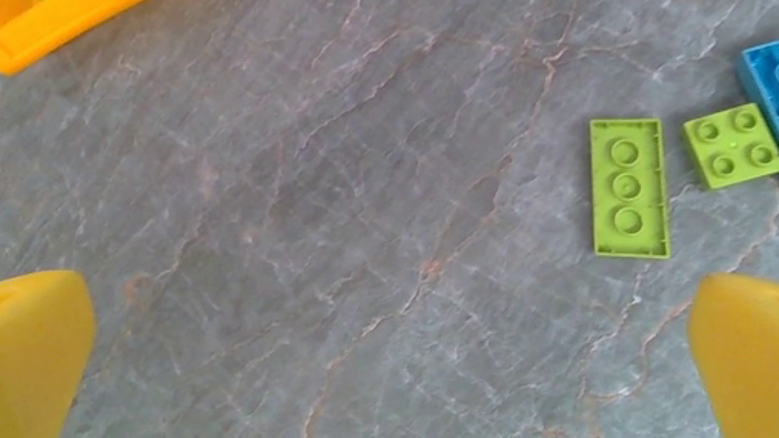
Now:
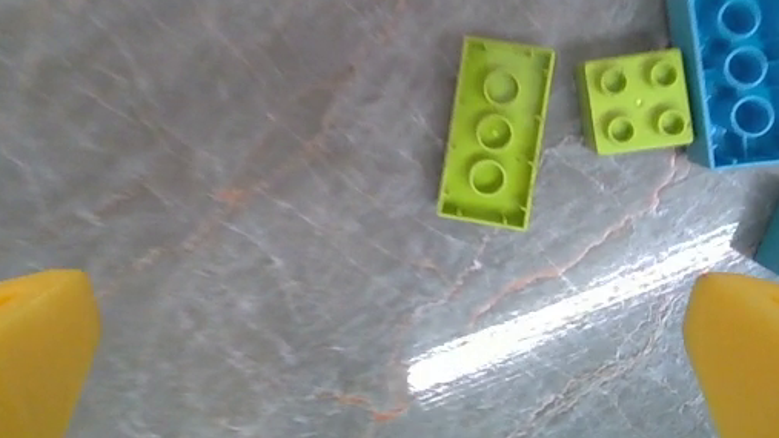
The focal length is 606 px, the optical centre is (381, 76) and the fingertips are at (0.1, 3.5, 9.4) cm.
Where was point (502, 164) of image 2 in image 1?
[638, 209]
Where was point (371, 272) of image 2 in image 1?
[550, 316]
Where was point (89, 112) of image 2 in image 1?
[320, 218]
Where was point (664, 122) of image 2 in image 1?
[757, 155]
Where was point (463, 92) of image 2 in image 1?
[597, 162]
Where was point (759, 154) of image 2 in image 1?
out of view
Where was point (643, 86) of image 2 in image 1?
[732, 132]
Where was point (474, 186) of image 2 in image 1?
[620, 229]
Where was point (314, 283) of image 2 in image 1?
[506, 331]
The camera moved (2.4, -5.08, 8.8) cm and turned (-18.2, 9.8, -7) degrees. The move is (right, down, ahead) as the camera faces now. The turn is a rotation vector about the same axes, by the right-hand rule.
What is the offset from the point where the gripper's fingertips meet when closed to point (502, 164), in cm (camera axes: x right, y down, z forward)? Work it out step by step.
In image 1: (638, 209)
Lens distortion: small
With the camera's turn undone = (638, 209) rotated by (18.2, -9.8, 7) degrees = (513, 34)
Shift in y = 34 - 164 = -130 px
Pixels from centre = 34 - 76 = -42 px
Depth = (focal length * move down - pixels from centre * move ahead) / shift = (606 * (-5.08) - (-42) * 8.8) / (-130) = (-3078.48 - (-369.6)) / (-130) = -2708.88 / (-130) = 20.8 cm
Right of the camera = (x - centre x) * depth / focal length = (502 - 381) * 20.8 / 606 = 4.2 cm
Down from the camera = (y - centre y) * depth / focal length = (164 - 76) * 20.8 / 606 = 3.0 cm
From the fingertips = (right, down, depth) - fingertips = (4.2, 3.0, 20.8) - (0.1, 3.5, 9.4) = (4.1, -0.5, 11.4) cm
Between the fingers? no
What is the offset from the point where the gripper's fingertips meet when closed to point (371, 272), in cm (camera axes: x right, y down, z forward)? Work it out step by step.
In image 1: (550, 316)
Lens distortion: small
With the camera's turn undone = (550, 316) rotated by (18.2, -9.8, 7) degrees = (418, 119)
Shift in y = 119 - 272 = -153 px
Pixels from centre = 119 - 76 = 43 px
Depth = (focal length * move down - pixels from centre * move ahead) / shift = (606 * (-5.08) - 43 * 8.8) / (-153) = (-3078.48 - 378.4) / (-153) = -3456.88 / (-153) = 22.6 cm
Right of the camera = (x - centre x) * depth / focal length = (371 - 381) * 22.6 / 606 = -0.4 cm
Down from the camera = (y - centre y) * depth / focal length = (272 - 76) * 22.6 / 606 = 7.3 cm
From the fingertips = (right, down, depth) - fingertips = (-0.4, 7.3, 22.6) - (0.1, 3.5, 9.4) = (-0.5, 3.8, 13.2) cm
Between the fingers? no
